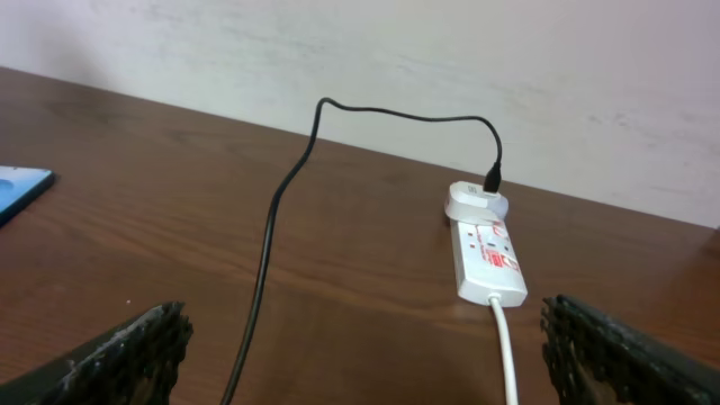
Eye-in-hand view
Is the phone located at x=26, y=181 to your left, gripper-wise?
Yep.
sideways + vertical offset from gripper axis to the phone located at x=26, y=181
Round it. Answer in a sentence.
It's 34 cm left and 6 cm down in the gripper's frame.
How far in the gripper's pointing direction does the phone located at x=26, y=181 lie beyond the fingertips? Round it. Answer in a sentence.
Moving straight along its axis, the tool tip reaches the level of the phone located at x=26, y=181 after 27 cm.
